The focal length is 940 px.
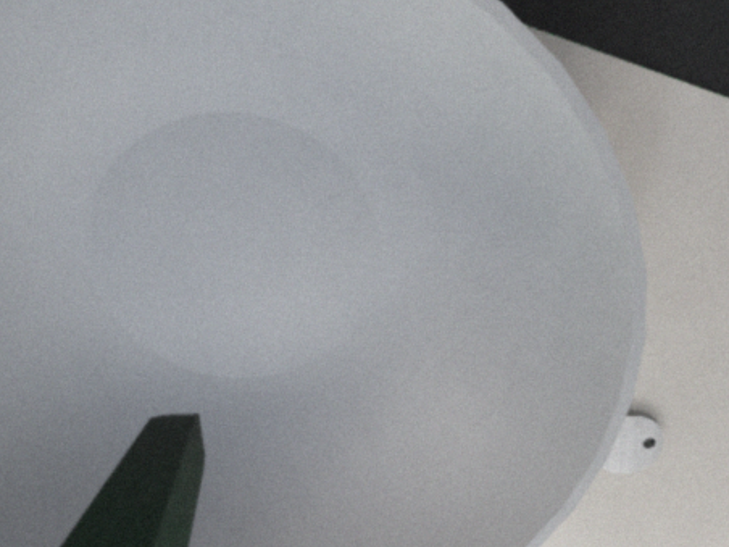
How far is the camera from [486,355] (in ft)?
0.818

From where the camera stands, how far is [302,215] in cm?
24.8

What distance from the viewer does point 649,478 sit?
0.294 m

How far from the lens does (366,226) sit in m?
0.249

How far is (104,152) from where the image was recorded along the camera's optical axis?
0.238m

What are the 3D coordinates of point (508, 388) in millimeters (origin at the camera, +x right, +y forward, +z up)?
(38, 245, -30)

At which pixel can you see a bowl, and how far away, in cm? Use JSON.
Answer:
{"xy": [204, 246], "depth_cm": 25.1}

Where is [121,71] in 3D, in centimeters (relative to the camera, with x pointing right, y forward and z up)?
(-5.8, 22.6, 4.8)

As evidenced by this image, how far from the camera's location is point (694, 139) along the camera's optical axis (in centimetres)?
24.4

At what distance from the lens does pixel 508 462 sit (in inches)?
9.58

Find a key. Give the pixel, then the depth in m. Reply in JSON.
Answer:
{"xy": [634, 446], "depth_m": 0.284}

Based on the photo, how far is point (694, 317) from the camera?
0.880 feet
